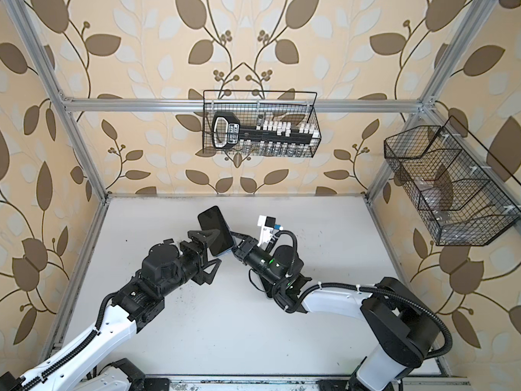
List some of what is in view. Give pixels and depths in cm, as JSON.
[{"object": "black tool with white bits", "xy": [269, 136], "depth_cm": 83.9}]
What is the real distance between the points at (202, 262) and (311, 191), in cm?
78.7
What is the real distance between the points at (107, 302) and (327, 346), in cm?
64.9
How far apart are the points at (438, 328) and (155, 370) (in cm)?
70.4
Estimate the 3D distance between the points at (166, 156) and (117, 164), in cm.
20.8
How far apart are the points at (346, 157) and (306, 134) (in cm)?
36.2
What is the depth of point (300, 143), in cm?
86.4
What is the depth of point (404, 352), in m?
0.461
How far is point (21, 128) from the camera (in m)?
0.780
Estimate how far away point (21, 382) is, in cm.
41.3
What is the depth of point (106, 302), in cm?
53.4
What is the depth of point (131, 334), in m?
0.525
